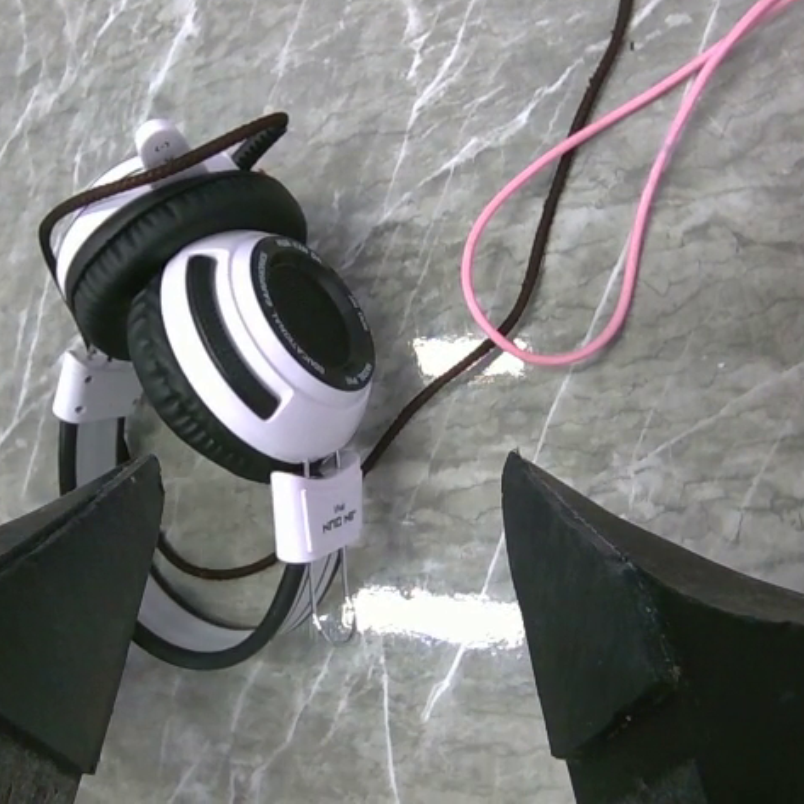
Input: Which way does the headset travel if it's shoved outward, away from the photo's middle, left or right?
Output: Left.
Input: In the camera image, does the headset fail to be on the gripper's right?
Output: Yes.
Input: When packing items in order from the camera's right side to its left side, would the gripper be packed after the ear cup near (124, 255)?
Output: No.
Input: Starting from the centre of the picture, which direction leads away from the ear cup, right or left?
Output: Right.
